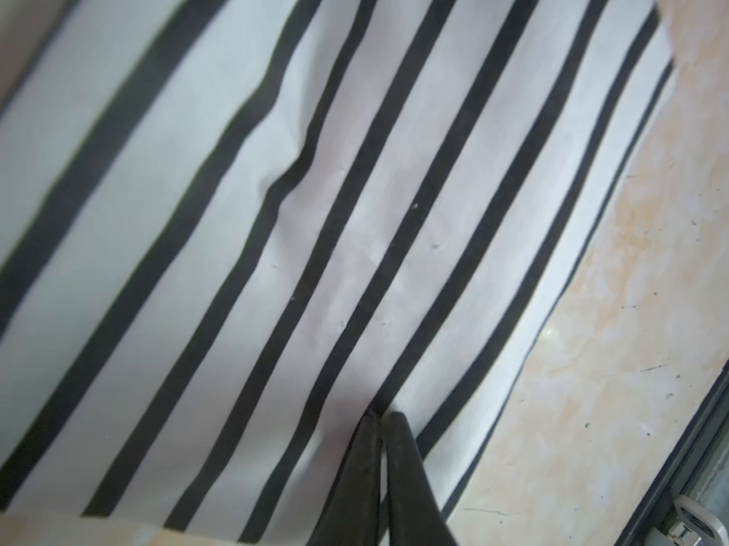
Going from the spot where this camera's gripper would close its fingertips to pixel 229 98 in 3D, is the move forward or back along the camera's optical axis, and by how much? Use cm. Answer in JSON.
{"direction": "back", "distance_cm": 2.2}

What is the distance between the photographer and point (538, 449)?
17.8cm

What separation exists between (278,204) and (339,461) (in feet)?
0.314

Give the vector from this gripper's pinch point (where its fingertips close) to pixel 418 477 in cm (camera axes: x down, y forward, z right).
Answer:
(-0.6, -2.7, 0.8)

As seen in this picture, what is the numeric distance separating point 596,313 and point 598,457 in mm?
101

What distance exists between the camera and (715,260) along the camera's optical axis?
0.209 m

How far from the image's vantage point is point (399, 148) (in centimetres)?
8.4

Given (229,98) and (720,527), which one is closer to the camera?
(229,98)

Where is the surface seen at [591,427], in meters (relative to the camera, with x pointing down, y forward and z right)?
(0.093, 0.193, 0.147)

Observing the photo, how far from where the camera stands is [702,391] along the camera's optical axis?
23.8 cm

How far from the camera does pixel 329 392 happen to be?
113 mm

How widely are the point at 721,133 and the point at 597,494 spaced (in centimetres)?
24.0

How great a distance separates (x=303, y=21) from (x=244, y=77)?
0.020m

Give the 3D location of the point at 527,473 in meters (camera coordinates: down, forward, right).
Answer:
(0.110, 0.179, 0.096)

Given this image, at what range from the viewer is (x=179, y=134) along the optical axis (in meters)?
0.072

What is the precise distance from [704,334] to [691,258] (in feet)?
0.230

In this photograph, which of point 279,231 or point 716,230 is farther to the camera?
point 716,230

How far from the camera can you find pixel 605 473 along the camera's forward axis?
0.686 ft

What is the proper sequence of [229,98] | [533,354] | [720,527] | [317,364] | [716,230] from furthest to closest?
[720,527], [716,230], [533,354], [317,364], [229,98]

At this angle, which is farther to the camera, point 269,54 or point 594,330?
point 594,330

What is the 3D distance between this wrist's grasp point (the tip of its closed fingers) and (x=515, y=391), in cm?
10.2

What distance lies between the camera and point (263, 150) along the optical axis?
7.9cm

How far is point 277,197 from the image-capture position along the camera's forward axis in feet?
0.277

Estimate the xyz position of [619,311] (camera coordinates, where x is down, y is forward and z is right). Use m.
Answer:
(0.022, 0.180, 0.157)

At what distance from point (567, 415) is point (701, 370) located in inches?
6.05

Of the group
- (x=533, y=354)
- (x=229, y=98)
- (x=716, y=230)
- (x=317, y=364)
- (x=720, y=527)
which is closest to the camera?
(x=229, y=98)

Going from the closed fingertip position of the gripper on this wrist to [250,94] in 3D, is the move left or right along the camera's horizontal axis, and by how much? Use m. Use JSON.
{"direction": "left", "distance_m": 0.032}
